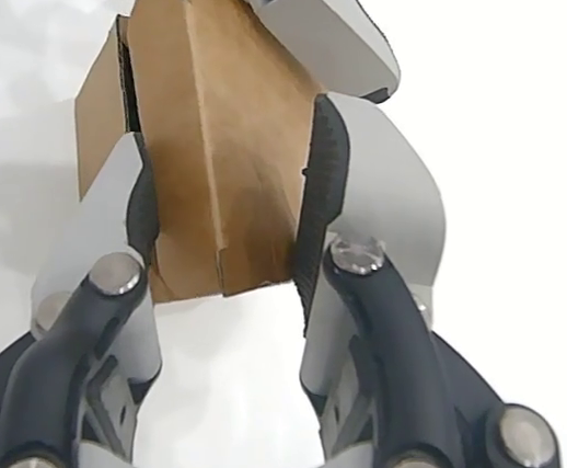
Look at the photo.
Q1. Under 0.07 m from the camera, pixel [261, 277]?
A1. No.

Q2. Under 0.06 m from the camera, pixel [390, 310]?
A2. No.

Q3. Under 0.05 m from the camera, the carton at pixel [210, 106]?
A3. No.

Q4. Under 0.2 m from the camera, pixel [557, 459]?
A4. Yes.

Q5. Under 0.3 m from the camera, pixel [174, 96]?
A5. Yes.

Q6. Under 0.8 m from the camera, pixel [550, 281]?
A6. Yes.

